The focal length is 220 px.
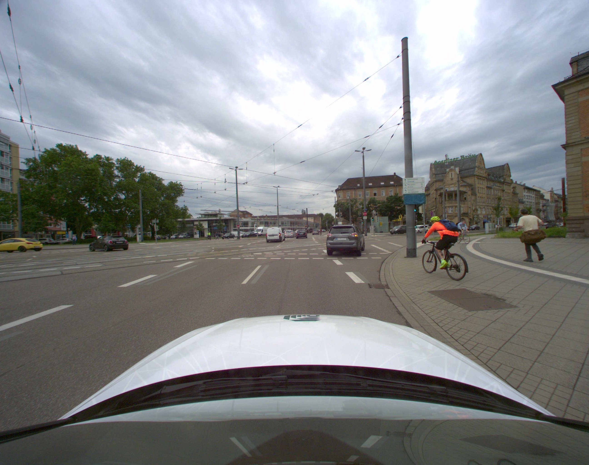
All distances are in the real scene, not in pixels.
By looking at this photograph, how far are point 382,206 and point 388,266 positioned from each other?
63.7m

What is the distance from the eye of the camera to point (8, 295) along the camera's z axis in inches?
209

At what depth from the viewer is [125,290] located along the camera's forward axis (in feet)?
18.2

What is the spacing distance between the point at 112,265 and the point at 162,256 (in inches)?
138

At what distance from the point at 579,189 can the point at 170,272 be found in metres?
25.3

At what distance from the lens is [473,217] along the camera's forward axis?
246 ft

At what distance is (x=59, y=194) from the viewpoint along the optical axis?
135 feet

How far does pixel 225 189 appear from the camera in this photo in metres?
21.6

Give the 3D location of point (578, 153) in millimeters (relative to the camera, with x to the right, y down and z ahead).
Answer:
(19226, -5265, 15115)

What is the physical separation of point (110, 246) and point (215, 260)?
15.3m

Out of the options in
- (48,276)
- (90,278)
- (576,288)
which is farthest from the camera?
(48,276)

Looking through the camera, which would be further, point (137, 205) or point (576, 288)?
point (137, 205)

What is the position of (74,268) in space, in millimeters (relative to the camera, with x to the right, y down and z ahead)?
(-9233, 1526, 9073)

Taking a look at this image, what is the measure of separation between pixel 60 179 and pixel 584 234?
71.1 m

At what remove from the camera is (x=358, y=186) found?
253 feet

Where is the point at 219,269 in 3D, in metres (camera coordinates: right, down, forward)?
(-3.00, 1.42, 8.34)

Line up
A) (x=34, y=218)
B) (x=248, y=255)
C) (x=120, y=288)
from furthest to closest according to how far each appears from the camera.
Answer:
1. (x=34, y=218)
2. (x=248, y=255)
3. (x=120, y=288)

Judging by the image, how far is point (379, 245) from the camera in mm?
17506

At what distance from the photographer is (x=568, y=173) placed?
15.5m

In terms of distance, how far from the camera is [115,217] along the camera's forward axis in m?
54.0

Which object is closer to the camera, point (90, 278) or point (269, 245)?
point (90, 278)

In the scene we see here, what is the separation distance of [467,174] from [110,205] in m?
109

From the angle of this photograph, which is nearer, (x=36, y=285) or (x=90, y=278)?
(x=36, y=285)
